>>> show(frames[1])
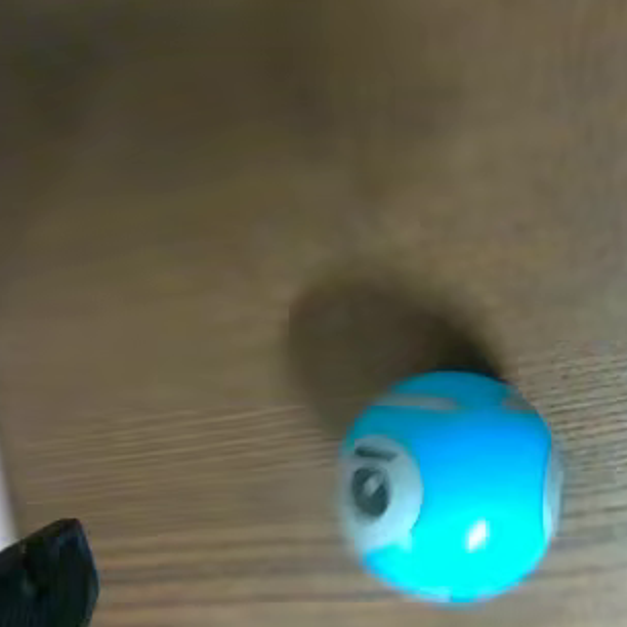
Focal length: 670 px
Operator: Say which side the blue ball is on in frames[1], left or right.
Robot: Right.
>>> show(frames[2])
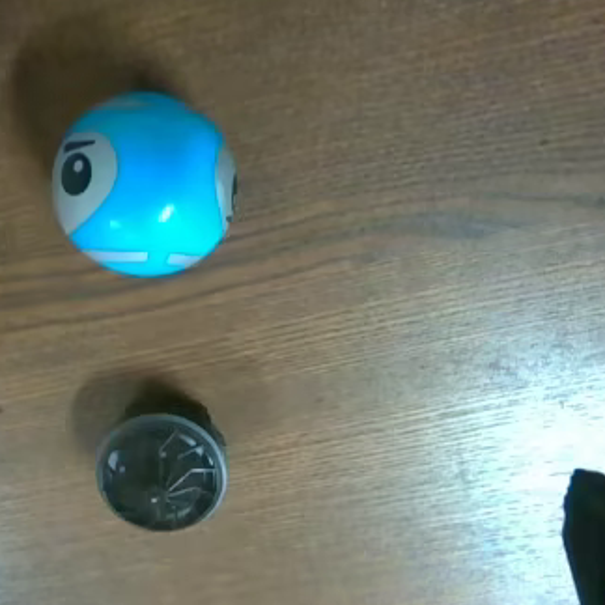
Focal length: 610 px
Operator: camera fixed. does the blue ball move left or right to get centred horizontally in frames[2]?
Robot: Right.
